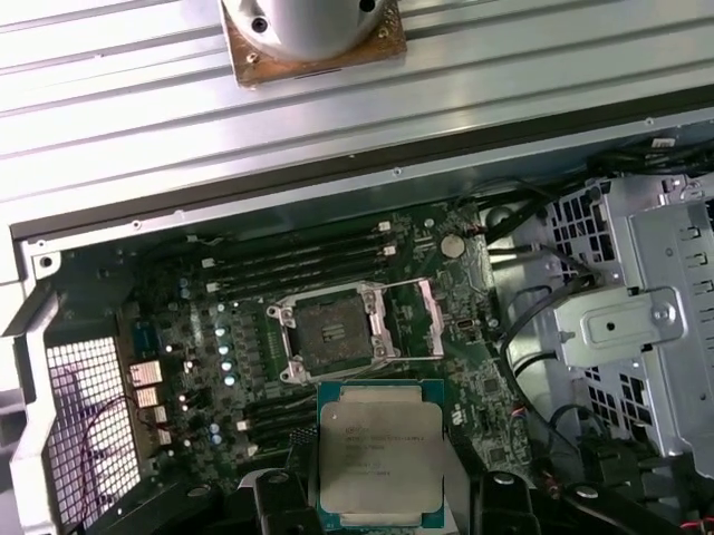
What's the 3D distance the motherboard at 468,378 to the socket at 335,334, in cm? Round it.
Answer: 12
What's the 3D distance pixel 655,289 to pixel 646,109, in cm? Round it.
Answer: 13
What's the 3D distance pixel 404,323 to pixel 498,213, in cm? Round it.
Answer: 13
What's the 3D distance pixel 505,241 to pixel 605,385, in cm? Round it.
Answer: 14
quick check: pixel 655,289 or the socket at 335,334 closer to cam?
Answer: pixel 655,289
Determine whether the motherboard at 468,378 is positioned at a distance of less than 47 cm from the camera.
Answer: yes
